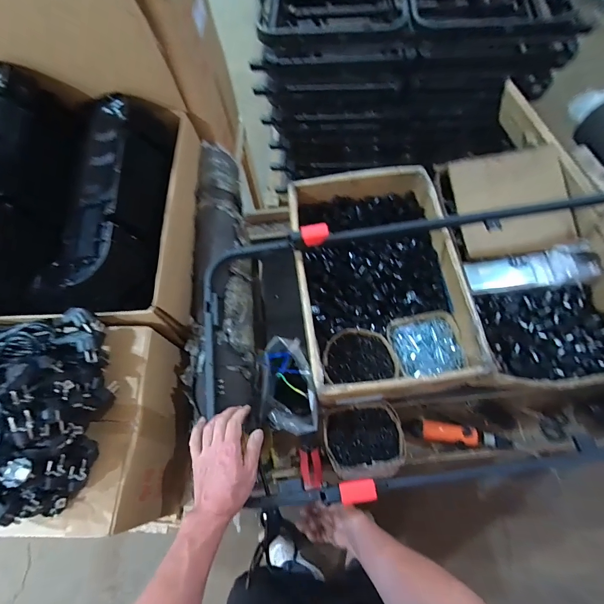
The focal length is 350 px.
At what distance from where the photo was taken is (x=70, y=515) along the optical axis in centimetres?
54.0

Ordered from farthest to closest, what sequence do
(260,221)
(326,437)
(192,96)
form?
(260,221), (192,96), (326,437)

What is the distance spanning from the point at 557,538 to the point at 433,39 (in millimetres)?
1615

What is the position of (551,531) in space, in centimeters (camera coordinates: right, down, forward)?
(76.5, 70.4, 106.5)

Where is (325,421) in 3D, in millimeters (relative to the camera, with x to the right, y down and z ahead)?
(54, 268, 782)

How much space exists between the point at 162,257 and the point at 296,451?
52.8 centimetres

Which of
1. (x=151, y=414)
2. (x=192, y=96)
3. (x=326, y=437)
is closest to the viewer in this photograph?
(x=151, y=414)

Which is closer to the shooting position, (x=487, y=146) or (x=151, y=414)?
(x=151, y=414)

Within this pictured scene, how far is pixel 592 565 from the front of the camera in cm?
99.1

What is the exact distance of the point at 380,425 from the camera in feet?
2.545

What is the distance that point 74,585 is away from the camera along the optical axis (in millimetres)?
1312

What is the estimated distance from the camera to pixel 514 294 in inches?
33.19

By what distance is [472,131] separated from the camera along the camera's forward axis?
1407 mm

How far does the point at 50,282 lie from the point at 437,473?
150.5 centimetres

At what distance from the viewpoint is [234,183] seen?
927 mm

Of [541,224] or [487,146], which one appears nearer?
[541,224]

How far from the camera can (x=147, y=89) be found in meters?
0.809

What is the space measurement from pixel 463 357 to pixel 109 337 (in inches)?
28.68

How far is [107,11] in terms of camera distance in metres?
0.668

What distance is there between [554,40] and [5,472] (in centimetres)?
187.4

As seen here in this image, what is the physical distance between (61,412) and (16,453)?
73 mm

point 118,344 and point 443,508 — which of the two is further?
point 443,508

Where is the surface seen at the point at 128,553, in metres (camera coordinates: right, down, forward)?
(-0.675, 0.976, 1.349)
